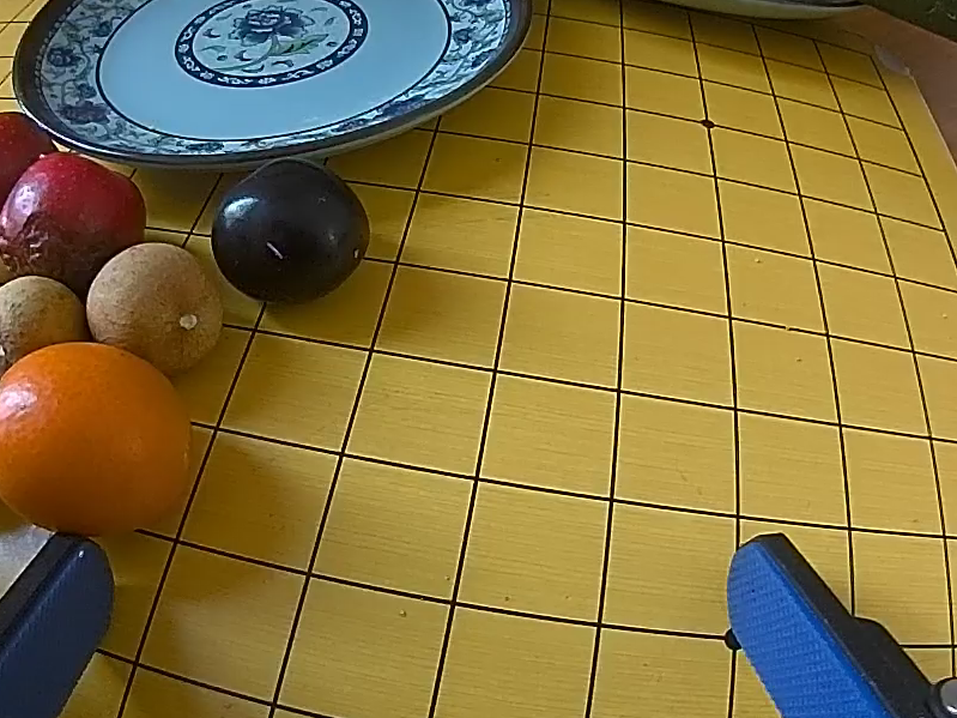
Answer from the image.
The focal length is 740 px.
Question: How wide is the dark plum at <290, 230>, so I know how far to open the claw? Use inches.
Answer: 1.1 in wide.

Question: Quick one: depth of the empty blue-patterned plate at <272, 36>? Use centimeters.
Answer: Maybe 20.0 cm.

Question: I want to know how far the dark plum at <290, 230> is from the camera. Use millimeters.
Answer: Looks like 130 mm.

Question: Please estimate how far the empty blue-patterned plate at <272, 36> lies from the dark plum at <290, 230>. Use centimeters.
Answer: Approximately 10.0 cm.

